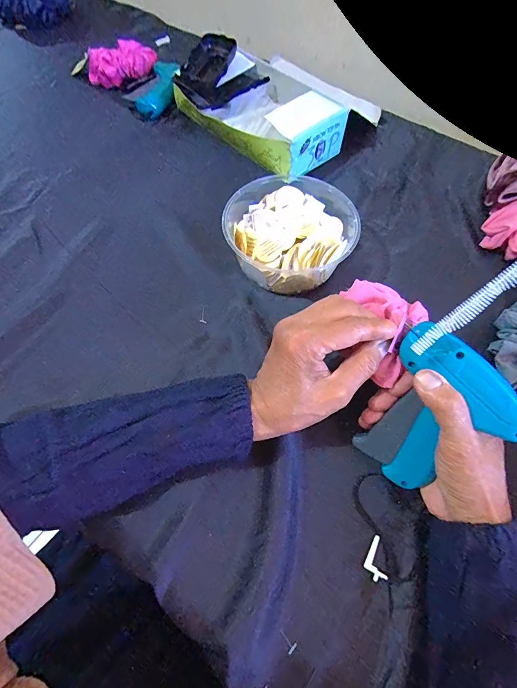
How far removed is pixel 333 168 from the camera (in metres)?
0.502

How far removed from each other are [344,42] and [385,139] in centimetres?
23.1

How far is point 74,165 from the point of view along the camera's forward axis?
0.515 metres

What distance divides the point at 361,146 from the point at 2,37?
2.344ft

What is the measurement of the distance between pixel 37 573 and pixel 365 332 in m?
0.300

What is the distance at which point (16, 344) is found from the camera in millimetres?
356

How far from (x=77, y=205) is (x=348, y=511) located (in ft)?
1.574

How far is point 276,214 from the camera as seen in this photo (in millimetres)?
405

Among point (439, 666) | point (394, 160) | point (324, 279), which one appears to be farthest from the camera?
point (394, 160)

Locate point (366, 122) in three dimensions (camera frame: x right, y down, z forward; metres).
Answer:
(0.167, -0.345, 0.540)

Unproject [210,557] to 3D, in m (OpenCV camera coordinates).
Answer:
(-0.038, 0.168, 0.274)

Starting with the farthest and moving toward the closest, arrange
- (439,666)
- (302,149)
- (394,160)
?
(394,160) > (302,149) > (439,666)

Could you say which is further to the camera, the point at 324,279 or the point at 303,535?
the point at 324,279

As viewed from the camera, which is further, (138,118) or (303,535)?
(138,118)

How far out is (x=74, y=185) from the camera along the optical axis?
0.484 metres

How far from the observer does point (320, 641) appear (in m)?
0.253

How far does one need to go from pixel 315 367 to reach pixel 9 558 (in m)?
0.256

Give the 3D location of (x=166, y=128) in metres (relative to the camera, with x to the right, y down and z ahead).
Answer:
(-0.144, -0.337, 0.543)

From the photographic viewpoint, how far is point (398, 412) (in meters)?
0.278

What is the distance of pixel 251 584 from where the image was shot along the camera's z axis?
26.4 centimetres

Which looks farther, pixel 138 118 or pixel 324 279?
pixel 138 118

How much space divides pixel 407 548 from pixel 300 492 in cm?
9.3

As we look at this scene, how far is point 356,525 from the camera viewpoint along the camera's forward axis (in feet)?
0.947
